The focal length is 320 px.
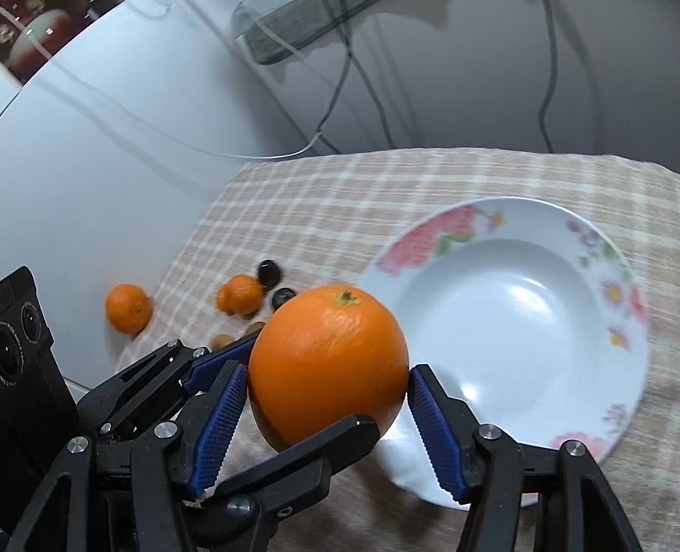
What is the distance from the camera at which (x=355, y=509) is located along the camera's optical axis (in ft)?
0.490

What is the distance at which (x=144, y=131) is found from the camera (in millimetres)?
383

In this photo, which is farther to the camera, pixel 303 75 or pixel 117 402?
pixel 303 75

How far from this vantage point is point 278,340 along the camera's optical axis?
0.103m

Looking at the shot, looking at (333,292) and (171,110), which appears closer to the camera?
(333,292)

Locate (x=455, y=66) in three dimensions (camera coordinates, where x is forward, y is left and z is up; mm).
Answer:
(327, -154, 273)

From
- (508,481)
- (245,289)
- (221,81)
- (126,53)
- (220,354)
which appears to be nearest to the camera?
(508,481)

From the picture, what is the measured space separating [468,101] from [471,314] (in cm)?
33.8

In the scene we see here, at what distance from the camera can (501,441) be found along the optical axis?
0.067 metres

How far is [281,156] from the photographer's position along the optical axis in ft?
1.942

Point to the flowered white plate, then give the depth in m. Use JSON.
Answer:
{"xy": [502, 323], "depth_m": 0.169}

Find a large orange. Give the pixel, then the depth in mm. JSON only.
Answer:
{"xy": [321, 333], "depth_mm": 99}

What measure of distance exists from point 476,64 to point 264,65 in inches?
14.22

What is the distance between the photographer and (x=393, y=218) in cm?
26.9

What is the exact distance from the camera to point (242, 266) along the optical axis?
1.135ft

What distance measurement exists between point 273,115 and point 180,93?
0.196 metres

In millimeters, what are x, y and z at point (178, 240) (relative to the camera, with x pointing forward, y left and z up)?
(467, 262, 60)

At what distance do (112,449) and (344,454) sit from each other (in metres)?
0.068

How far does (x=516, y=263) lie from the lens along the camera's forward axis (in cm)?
17.8
